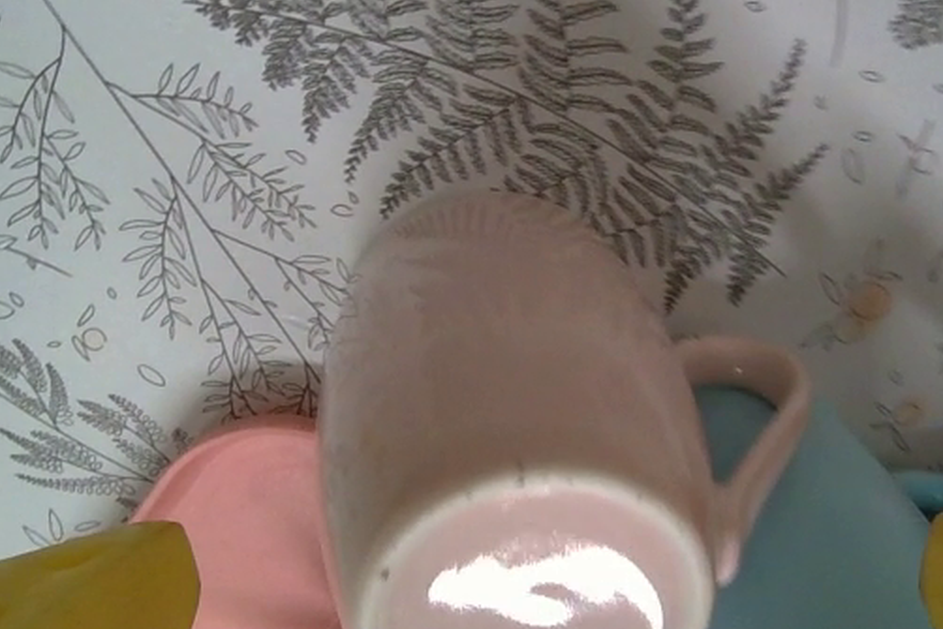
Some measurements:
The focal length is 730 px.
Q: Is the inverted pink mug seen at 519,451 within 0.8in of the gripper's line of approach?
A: yes
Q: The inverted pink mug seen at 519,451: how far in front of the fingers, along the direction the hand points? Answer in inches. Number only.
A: 0.4
